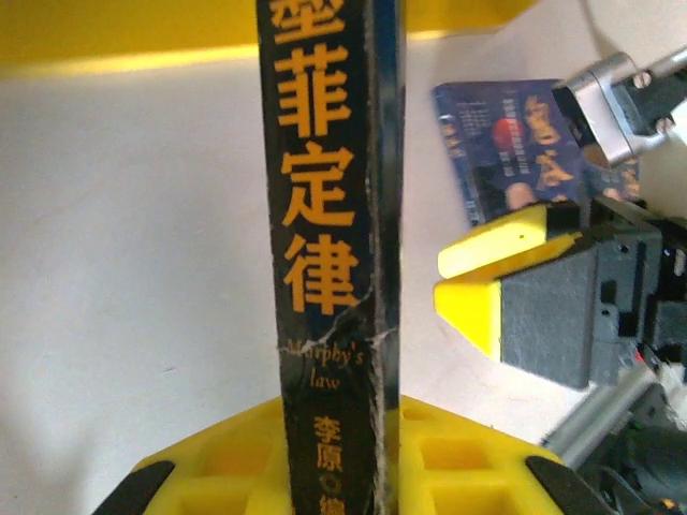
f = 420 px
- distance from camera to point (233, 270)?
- 22.6 centimetres
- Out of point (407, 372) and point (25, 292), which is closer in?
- Point (25, 292)
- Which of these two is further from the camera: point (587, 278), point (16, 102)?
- Point (16, 102)
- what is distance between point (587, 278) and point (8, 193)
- 23.5 centimetres
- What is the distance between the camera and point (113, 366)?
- 18.8 centimetres
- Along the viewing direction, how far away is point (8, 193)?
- 17.8 centimetres
